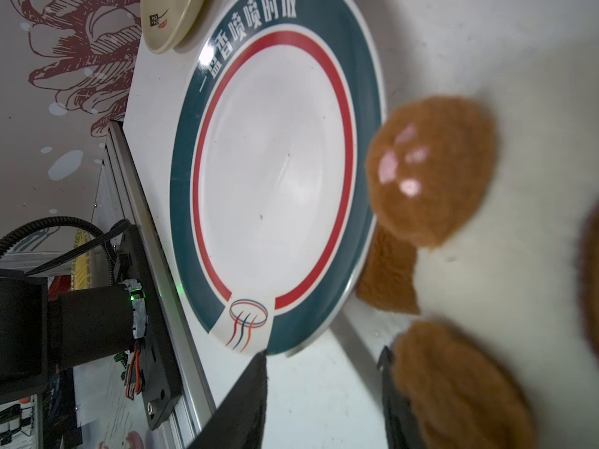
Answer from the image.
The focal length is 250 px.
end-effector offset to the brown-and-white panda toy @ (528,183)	right: 3.7 centimetres / up: 7.3 centimetres / back: 1.9 centimetres
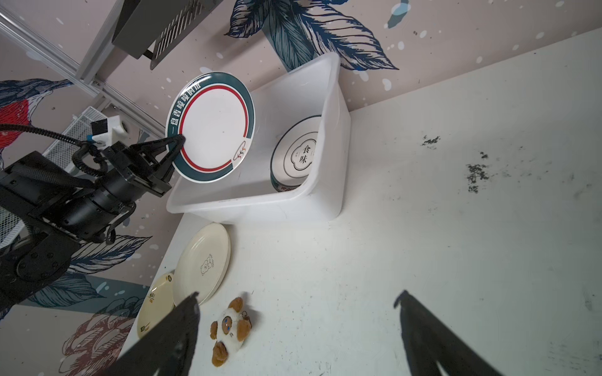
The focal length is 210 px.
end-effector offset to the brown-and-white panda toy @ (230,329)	left: 12.0 centimetres / down: 29.5 centimetres / forward: 16.5 centimetres
